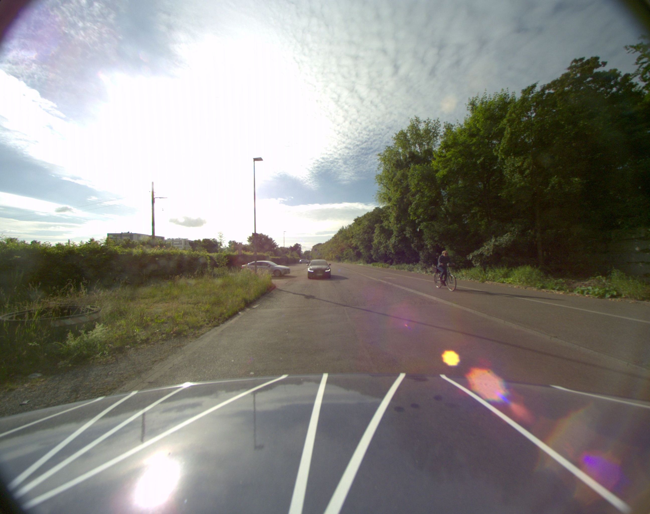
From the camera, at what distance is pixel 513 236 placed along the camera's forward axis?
1308 cm

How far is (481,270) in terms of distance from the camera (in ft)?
40.4

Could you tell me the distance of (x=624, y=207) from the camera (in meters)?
11.8

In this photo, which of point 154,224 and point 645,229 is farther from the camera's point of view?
point 154,224

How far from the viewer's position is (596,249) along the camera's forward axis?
12.9m

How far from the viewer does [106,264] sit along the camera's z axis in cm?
1002

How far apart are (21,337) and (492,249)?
56.1 ft

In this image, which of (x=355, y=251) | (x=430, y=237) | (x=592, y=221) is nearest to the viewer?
(x=592, y=221)

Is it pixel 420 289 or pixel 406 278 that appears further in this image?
pixel 406 278

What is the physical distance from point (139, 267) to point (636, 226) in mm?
24722

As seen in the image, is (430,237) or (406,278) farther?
(430,237)

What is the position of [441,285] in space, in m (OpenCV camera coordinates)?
(4.57, 1.02, 9.02)

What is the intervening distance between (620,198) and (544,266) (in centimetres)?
571

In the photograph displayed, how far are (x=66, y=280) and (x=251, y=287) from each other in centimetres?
653

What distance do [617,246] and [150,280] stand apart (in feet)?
81.6

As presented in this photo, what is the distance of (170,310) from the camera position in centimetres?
689

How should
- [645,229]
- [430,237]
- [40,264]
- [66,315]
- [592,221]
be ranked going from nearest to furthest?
[66,315] → [40,264] → [645,229] → [592,221] → [430,237]

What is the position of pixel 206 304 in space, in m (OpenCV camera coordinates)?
(-4.05, 1.52, 7.68)

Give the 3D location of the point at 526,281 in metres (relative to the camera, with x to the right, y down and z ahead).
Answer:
(7.93, 0.87, 9.04)

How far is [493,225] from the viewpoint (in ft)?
46.6

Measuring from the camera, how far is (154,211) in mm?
19487

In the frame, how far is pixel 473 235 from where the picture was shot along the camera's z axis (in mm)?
14311

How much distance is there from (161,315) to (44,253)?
589 cm
